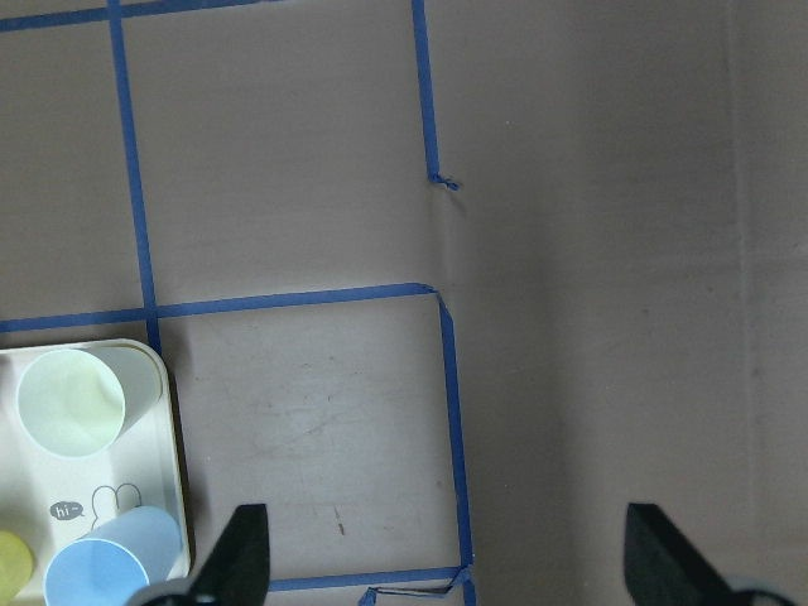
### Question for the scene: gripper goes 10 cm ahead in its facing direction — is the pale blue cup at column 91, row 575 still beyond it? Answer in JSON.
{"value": true}

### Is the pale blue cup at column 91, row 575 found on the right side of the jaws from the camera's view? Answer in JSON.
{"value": false}

